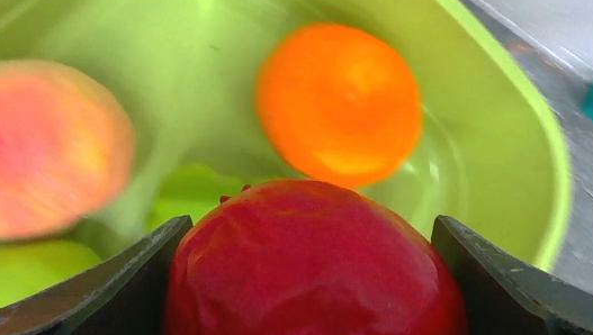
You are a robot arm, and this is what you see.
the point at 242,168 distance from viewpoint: 0.263 metres.
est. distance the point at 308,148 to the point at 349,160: 0.020 metres.
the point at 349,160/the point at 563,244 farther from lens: The point at 563,244.
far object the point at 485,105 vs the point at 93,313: The point at 485,105.
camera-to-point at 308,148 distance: 0.223 metres.
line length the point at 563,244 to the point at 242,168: 0.234 metres.
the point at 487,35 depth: 0.223 metres.
